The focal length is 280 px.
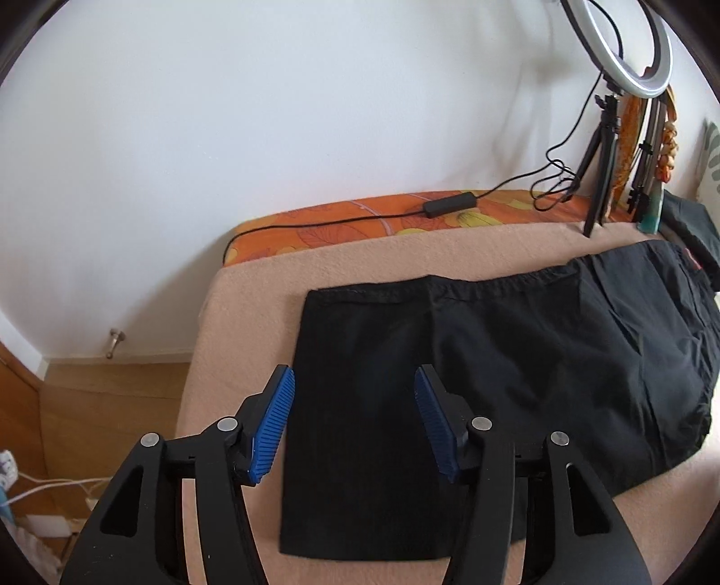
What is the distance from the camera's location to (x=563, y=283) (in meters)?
0.216

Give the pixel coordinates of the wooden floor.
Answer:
[113, 405]

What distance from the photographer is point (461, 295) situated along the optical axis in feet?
0.751

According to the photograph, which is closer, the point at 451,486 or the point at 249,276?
the point at 451,486

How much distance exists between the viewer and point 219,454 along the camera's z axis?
6.1 cm

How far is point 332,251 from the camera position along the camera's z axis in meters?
0.296

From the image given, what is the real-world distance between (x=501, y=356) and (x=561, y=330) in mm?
72

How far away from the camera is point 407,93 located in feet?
0.855

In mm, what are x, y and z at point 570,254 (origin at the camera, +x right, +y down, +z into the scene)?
(261, -53, 259)

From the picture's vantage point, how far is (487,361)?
0.610 feet

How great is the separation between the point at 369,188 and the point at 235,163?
0.608 ft

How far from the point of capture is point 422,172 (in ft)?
1.137

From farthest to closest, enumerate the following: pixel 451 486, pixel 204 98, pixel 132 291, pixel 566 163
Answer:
pixel 132 291
pixel 566 163
pixel 204 98
pixel 451 486

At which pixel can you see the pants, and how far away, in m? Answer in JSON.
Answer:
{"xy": [450, 360], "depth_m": 0.189}

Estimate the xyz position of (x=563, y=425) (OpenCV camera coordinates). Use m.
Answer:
(0.151, 0.092, 0.142)

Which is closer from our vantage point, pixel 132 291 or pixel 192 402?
pixel 192 402

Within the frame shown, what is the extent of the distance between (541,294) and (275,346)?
0.249 meters

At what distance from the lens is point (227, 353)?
22.5 cm

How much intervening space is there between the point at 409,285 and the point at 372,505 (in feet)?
0.594
